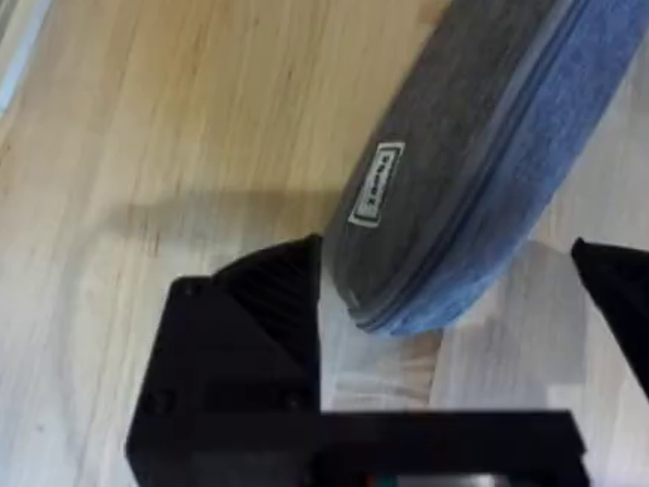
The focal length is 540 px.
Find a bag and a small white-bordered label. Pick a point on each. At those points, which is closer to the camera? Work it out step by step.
Bag: pixel (505, 129), depth: about 19.8 cm
Small white-bordered label: pixel (376, 187), depth: about 22.9 cm
Depths: 19.8 < 22.9
Closer: bag
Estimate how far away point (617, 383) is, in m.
0.268
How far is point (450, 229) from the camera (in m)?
0.198
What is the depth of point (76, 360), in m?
0.261
